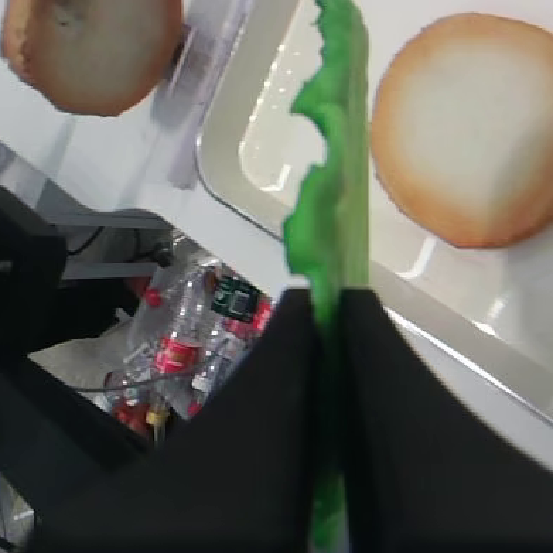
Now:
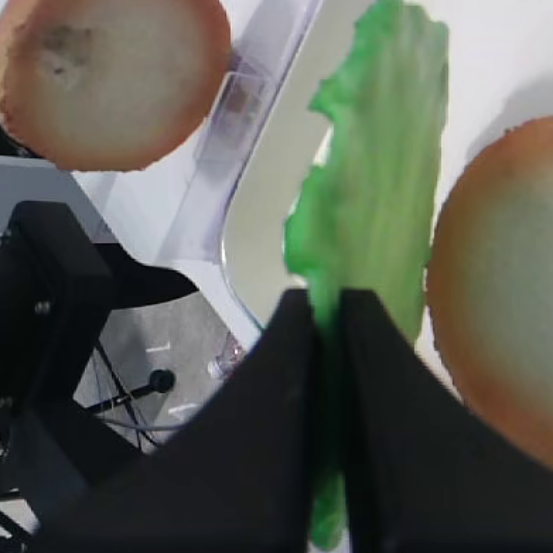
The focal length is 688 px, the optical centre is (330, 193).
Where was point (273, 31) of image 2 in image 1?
[218, 4]
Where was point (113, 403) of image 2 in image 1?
out of view
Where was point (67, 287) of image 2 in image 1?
[23, 247]
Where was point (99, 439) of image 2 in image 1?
[53, 390]
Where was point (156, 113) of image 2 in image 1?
[128, 67]
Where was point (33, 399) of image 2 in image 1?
out of view
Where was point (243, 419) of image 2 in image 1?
on the gripper
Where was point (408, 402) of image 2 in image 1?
on the gripper
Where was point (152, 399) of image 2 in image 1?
hidden
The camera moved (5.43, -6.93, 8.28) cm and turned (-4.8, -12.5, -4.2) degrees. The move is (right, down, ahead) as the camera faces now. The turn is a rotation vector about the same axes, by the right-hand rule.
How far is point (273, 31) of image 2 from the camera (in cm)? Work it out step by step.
Match in image 1: (218, 4)
Lens distortion: small
Corrected for the turn = (218, 4) rotated by (4.8, 12.5, 4.2) degrees = (385, -60)
Parallax in x = 385 − 273 = 112 px
Pixels from centre = 385 − 330 = 55 px
Depth = (focal length × move right − pixels from centre × move ahead) ÷ parallax = (688 × 5.43 − 55 × 8.28) ÷ 112 = (3735.84 − 455.4) ÷ 112 = 3280.44 ÷ 112 = 29.3 cm
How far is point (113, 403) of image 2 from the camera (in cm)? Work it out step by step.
Match in image 1: out of view, so can't triangulate
Depth by eye ≈ 197.4 cm
